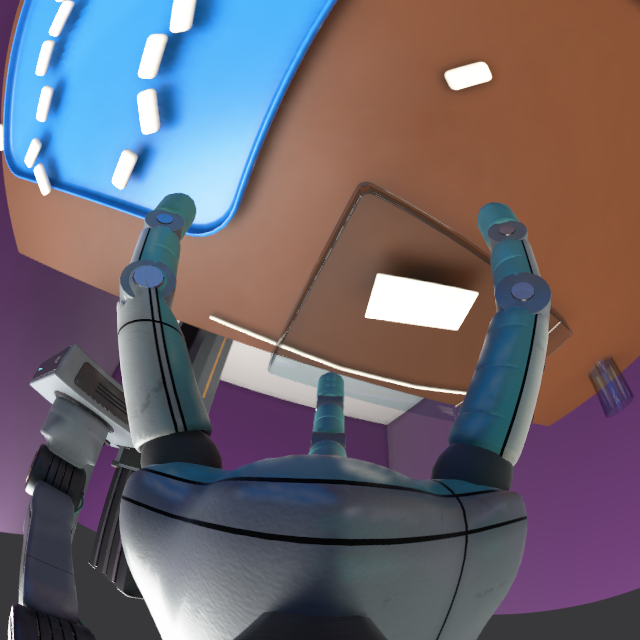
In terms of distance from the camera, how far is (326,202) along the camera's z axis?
30.3cm

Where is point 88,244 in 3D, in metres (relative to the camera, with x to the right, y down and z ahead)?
(-0.401, -0.131, 0.348)

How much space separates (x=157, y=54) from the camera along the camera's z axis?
148 millimetres

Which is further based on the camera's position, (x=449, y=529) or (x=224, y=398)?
(x=224, y=398)

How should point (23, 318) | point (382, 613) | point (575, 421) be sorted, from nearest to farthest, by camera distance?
1. point (382, 613)
2. point (23, 318)
3. point (575, 421)

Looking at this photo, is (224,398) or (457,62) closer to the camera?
(457,62)

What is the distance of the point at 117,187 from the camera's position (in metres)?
0.251

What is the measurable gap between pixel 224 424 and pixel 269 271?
167.3 centimetres

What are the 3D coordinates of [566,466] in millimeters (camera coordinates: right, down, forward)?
(1064, 632, 730)

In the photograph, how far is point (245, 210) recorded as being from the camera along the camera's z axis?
314 mm

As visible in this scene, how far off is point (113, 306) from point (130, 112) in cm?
157.4

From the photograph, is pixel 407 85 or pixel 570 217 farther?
pixel 570 217

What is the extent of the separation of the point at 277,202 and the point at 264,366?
5.155ft

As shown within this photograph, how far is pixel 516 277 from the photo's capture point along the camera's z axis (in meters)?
0.067

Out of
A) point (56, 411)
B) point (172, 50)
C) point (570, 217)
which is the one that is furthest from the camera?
point (56, 411)

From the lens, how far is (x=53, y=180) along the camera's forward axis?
0.250 meters

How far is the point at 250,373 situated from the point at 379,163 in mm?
1764

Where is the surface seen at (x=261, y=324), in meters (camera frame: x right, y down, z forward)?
(-0.097, 0.007, 0.449)

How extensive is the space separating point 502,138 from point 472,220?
114mm

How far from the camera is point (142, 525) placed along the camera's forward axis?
0.096ft

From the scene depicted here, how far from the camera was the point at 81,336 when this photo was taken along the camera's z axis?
1079 mm

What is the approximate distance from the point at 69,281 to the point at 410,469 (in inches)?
92.46

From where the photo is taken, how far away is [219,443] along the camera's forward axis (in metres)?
1.626
